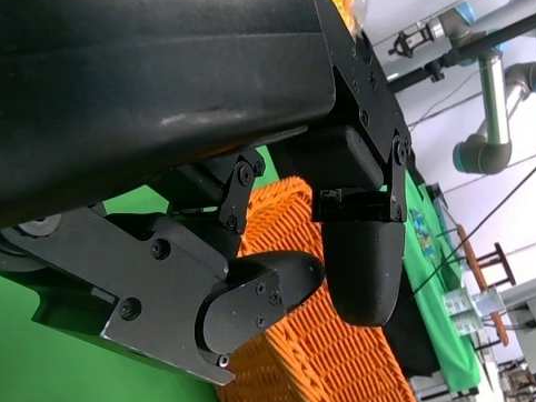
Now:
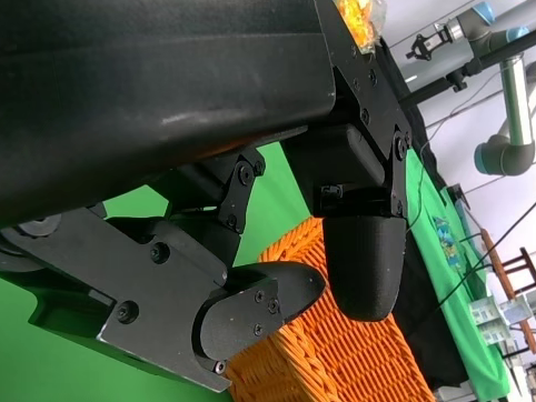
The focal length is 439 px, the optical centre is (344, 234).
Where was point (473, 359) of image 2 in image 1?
[444, 348]
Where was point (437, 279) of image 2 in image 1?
[411, 268]
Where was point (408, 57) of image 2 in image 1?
[390, 53]
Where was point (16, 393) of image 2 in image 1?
out of view
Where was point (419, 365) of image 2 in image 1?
[392, 355]
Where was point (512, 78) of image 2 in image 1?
[490, 78]
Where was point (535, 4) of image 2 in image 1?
[515, 8]
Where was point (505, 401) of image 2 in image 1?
[475, 391]
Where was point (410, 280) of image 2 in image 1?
hidden
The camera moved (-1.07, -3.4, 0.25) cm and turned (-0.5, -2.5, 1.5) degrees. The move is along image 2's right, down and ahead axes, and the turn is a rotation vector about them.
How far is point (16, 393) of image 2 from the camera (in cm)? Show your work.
Match in image 1: out of view, so can't triangulate
Estimated depth ≈ 19.7 cm
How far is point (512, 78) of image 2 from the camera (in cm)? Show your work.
Match in image 1: (490, 78)
Lens distortion: small
Without the rotation = (490, 78) rotated by (0.5, 2.5, -1.5) degrees = (508, 67)
Parallax in y = 67 - 78 = -11 px
Pixels from centre = 67 - 234 = -167 px
Depth = (focal length · move down - pixels from centre · move ahead) / parallax = (439 · (-3.4) - (-167) · 0.25) / (-11) = (-1492.6 - (-41.75)) / (-11) = -1450.85 / (-11) = 131.9 cm
